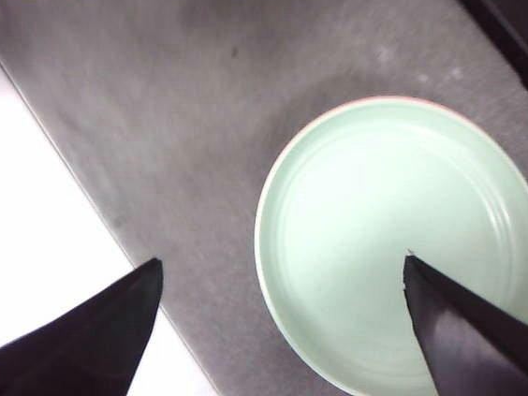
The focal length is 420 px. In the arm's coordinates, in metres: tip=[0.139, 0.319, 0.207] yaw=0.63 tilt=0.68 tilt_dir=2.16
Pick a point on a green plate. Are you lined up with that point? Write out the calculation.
Green plate: pixel (399, 227)
Where the gripper would land if lowered vertically: (272, 290)
Gap right in the image ≈ 0.094 m
Gap up in the image ≈ 0.048 m
Image right, in the arm's axes = (cos(yaw), sin(yaw)) = (cos(0.63), sin(0.63)) = (0.808, 0.589)
Image up, in the arm's axes = (-sin(yaw), cos(yaw)) = (-0.589, 0.808)
Move = gap right × image right + gap up × image up = 0.094 × (0.808, 0.589) + 0.048 × (-0.589, 0.808) = (0.048, 0.094) m
Goal = tip + move = (0.139, 0.319) + (0.048, 0.094) = (0.187, 0.413) m
Distance to move = √(0.048² + 0.094²) = 0.106 m
Lined up (within 0.02 m)? 0.106 ≥ 0.02, so no
